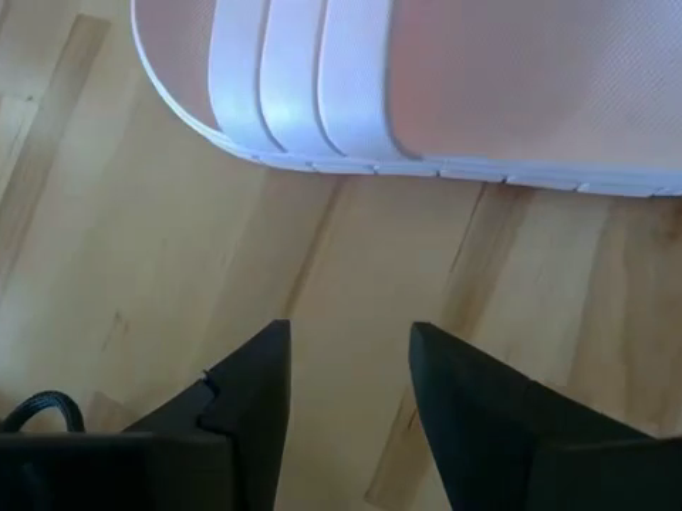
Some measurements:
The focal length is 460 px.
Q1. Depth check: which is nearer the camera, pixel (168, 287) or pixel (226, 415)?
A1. Pixel (226, 415).

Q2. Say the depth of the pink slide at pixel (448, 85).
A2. About 7.7 inches.

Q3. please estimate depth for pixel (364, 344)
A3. About 7.5 inches.

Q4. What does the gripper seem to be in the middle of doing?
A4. Possibly reaching for a pale slide

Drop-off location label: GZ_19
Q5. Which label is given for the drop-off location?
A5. GZ_19

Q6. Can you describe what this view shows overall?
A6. Two dark gripper fingers reach in from the bottom of the view, open and empty, over a light wooden surface. A pale item with a textured pinkish surface and raised bands lies along the top, partly out of frame. A bit of black braided cord shows at the lower left.

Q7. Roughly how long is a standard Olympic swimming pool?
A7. An Olympic swimming pool is 50 metres long.

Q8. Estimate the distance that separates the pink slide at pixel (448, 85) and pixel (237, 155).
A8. About 3.7 inches.

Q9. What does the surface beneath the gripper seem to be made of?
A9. It seems to be made of light-coloured wood.

